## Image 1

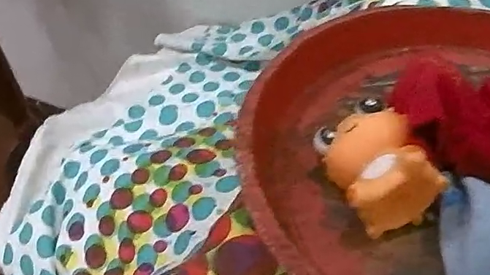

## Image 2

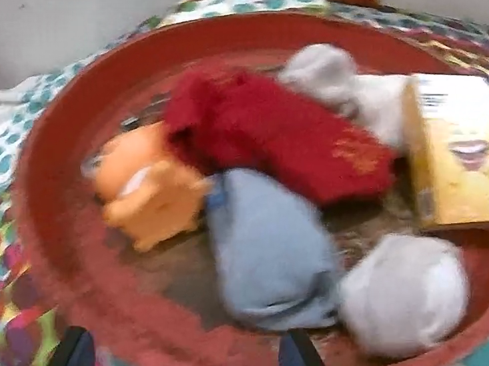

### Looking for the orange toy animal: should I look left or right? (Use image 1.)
right

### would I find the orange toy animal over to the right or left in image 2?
left

